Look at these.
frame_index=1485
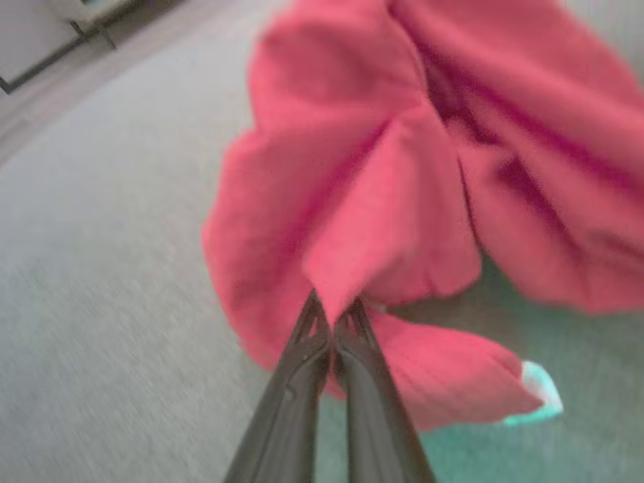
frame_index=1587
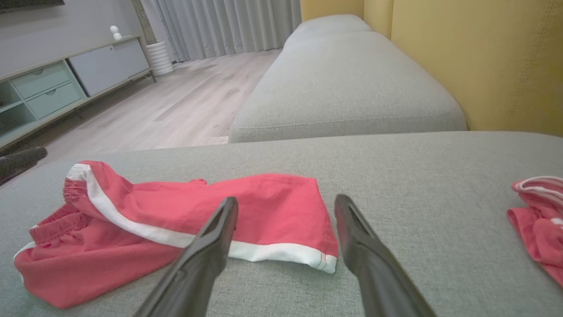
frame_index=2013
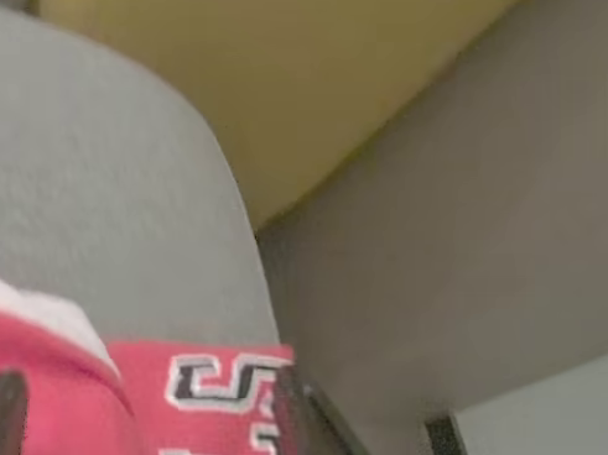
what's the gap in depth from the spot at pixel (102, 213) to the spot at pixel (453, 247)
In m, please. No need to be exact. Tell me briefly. by 0.29 m
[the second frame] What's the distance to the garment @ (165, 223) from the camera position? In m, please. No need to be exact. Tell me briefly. 0.21 m from the camera.
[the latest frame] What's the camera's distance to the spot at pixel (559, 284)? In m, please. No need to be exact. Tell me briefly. 0.50 m.
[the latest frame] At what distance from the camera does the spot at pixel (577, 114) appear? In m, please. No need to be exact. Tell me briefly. Approximately 0.48 m.
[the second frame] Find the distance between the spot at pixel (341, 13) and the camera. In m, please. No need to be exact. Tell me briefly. About 2.40 m.
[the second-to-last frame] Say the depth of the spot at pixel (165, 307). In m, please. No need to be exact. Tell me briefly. Roughly 0.06 m.
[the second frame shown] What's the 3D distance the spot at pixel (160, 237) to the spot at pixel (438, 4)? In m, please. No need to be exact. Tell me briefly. They're about 0.93 m apart.
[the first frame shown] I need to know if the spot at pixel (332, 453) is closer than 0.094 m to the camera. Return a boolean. False
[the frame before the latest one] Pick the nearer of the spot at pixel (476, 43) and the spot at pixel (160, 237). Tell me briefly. The spot at pixel (160, 237) is nearer the lens.
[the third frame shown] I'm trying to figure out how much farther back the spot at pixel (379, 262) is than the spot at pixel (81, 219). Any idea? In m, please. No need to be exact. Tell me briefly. I'd say 0.34 m.
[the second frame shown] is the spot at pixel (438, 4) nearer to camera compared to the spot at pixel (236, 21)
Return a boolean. True
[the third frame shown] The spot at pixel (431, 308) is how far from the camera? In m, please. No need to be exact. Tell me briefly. Close to 0.56 m.
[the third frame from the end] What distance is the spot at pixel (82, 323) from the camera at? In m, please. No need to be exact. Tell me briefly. About 0.21 m.
